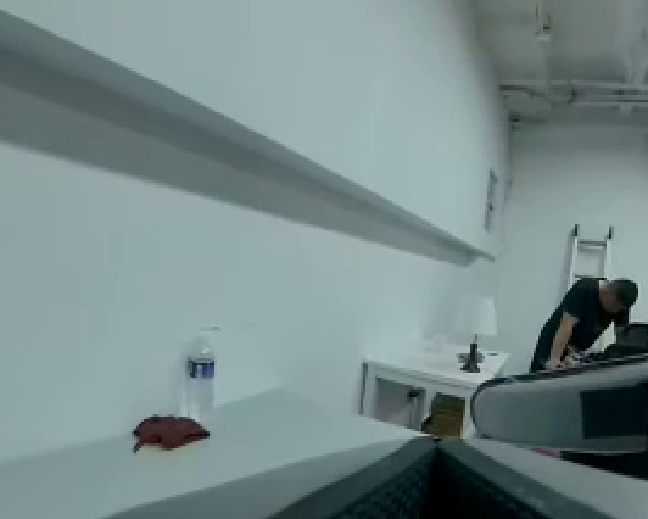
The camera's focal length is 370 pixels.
Operator: Pixel (x=429, y=71) — depth in meters? Reply in plain English.
Robot: Approximately 1.43 m.
Operator: how far away is pixel (x=515, y=471) from the camera in this shot
I need it in meters. Reply in plain English.
Robot: I'd say 0.08 m.
Operator: What's the distance to pixel (x=293, y=79) from the camera position in meters? Reply in plain English.
Robot: Its depth is about 0.80 m.
Operator: How far would I have to move to get from pixel (x=495, y=20) to pixel (x=515, y=471) in a straight line in meters? Reply in plain English.
Robot: Around 2.65 m, point to point.
Operator: the depth at pixel (x=495, y=20) in meters? Reply in plain English.
Robot: About 1.94 m from the camera.
Operator: How far does pixel (x=459, y=96) sit from pixel (x=542, y=171) in meters? Reply in plain English.
Robot: That's roughly 1.85 m.
Operator: I'm checking: pixel (x=542, y=171) further than 1 m from the camera? True or false?
Robot: true
